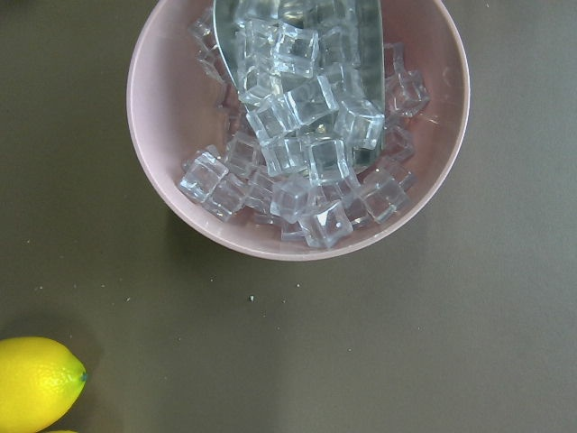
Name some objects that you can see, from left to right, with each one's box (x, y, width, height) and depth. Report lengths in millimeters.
- yellow lemon: [0, 336, 87, 97], 284 mm
- pink bowl: [127, 0, 343, 261], 289 mm
- clear ice cube: [179, 151, 50, 52], 274 mm
- clear ice cube: [202, 173, 46, 49], 279 mm
- clear ice cube: [224, 132, 38, 47], 286 mm
- clear ice cube: [245, 166, 29, 49], 279 mm
- clear ice cube: [246, 95, 52, 51], 254 mm
- clear ice cube: [261, 137, 46, 40], 256 mm
- clear ice cube: [270, 174, 41, 50], 257 mm
- clear ice cube: [273, 23, 46, 55], 253 mm
- clear ice cube: [285, 76, 54, 50], 246 mm
- clear ice cube: [298, 201, 55, 47], 254 mm
- clear ice cube: [307, 139, 45, 46], 248 mm
- clear ice cube: [319, 25, 42, 43], 256 mm
- clear ice cube: [334, 99, 50, 51], 246 mm
- clear ice cube: [359, 170, 50, 54], 258 mm
- clear ice cube: [384, 125, 31, 37], 288 mm
- clear ice cube: [385, 70, 45, 47], 282 mm

